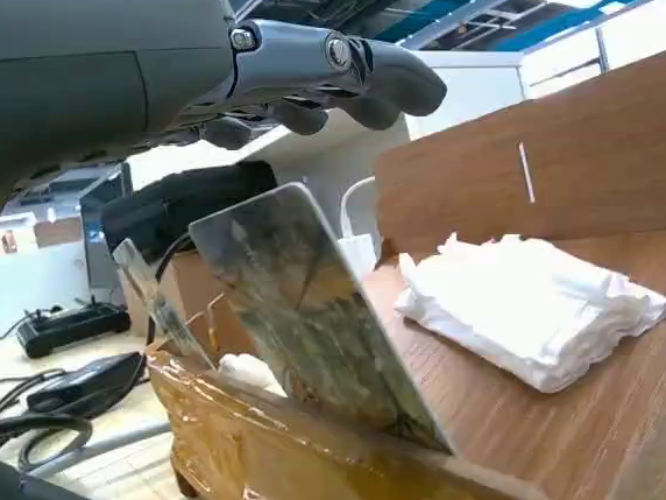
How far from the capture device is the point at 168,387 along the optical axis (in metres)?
0.199

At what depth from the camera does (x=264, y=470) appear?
0.135m

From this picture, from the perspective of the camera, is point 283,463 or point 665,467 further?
point 283,463

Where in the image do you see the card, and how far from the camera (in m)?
[306, 315], 0.090 m

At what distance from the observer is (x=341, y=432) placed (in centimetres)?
9.8

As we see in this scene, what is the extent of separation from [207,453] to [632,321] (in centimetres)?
14.1

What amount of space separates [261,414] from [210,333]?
0.410 ft

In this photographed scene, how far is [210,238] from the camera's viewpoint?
102mm

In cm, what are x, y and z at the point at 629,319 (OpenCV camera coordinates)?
(7.9, 1.9, 14.1)

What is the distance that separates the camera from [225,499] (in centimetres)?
17.5

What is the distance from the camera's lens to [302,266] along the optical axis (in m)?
0.082

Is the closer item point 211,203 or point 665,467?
point 665,467

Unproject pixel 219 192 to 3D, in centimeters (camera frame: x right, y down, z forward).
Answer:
(-17.9, -9.0, 78.6)

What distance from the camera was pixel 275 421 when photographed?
121 millimetres

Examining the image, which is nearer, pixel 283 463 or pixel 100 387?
pixel 283 463

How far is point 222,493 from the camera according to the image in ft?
0.576

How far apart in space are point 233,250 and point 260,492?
83mm

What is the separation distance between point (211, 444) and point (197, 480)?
1.73 inches
